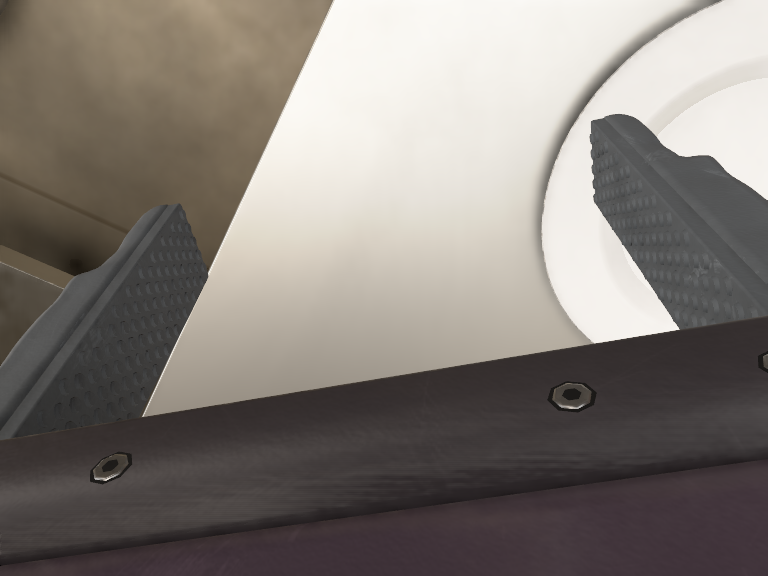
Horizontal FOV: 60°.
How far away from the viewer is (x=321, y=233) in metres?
0.443

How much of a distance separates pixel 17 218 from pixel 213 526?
4.968 ft

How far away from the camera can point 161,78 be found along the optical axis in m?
1.231

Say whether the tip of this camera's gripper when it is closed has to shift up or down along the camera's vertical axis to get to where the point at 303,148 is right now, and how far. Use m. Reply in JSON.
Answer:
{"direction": "up", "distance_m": 0.063}

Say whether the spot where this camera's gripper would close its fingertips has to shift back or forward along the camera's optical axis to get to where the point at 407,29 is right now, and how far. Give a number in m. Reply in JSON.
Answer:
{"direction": "forward", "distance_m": 0.195}

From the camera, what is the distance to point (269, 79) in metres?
1.228

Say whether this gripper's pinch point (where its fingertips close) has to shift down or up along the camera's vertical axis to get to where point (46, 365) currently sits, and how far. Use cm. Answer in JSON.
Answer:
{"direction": "down", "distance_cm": 3.7}

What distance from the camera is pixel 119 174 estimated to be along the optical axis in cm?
132.4

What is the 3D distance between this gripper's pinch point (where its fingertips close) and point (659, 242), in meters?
0.077

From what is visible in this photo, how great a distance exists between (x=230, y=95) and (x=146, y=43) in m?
0.168

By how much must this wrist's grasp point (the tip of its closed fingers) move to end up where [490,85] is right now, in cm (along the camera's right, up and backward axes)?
(6.2, 9.6, -20.9)

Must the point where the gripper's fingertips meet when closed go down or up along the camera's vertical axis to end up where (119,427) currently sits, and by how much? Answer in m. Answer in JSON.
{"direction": "down", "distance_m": 0.040}

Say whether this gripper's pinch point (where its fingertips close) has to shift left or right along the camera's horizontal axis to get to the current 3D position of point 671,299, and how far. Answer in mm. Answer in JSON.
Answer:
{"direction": "right", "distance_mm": 55}

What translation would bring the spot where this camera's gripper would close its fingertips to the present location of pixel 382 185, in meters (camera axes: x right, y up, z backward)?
(-0.002, 0.042, -0.241)

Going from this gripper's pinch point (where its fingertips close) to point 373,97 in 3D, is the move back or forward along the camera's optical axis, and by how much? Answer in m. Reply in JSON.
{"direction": "forward", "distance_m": 0.214}

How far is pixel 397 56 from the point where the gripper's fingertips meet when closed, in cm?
23.0

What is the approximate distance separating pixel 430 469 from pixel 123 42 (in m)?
1.313

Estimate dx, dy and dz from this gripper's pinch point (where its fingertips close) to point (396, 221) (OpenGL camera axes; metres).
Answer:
(0.007, 0.020, -0.253)

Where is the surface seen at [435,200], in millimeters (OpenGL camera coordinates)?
(33, 56, -430)

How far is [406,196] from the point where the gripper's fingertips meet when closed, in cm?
24.7
